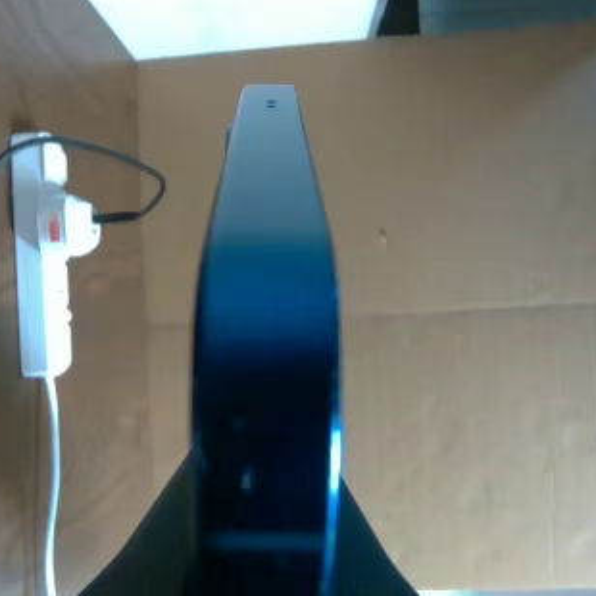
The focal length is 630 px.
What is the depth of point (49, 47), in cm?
62.7
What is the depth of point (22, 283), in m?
0.521
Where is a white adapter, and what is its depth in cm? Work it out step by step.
Location: (52, 214)
Opposite edges: (51, 142), (64, 371)
Size in pixels = sqrt((64 - 51)^2 + (371 - 142)^2) = 229 px
Real size ≈ 20.1 cm
Depth = focal length * real size / size in pixels = 630 * 20.1 / 229 = 55.3 cm
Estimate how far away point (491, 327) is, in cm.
91.4
